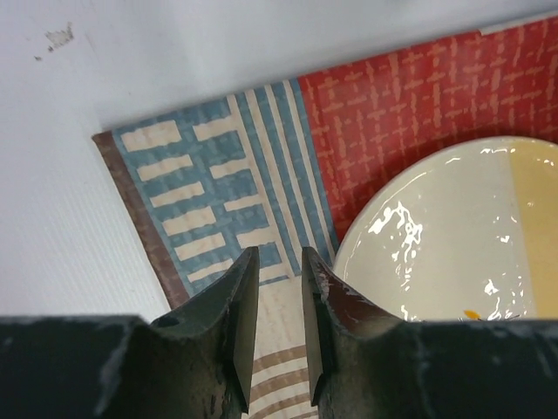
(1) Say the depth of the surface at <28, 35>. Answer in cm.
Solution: About 18.2 centimetres.
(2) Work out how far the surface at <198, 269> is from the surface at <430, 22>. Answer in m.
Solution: I'd say 0.207 metres.
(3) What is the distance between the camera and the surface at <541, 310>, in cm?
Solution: Maybe 25.4 centimetres.
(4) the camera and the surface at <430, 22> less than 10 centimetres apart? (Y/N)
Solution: N
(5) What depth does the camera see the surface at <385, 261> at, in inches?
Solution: The camera is 9.2 inches from the surface at <385, 261>.
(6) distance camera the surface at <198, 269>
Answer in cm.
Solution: 22.8 centimetres, roughly.
